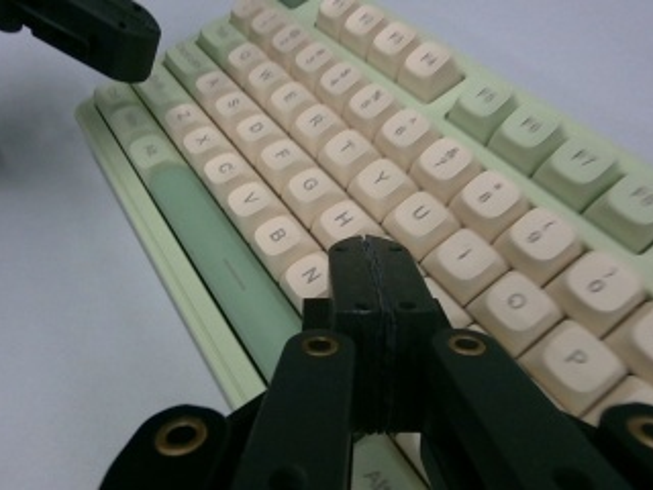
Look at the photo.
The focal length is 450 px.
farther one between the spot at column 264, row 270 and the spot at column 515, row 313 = spot at column 264, row 270
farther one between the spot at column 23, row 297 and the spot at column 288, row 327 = spot at column 23, row 297
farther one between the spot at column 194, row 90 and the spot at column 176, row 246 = spot at column 194, row 90
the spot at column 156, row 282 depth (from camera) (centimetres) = 17
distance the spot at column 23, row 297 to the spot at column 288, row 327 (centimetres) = 12
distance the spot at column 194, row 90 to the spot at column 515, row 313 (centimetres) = 16
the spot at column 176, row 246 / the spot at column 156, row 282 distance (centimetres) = 3
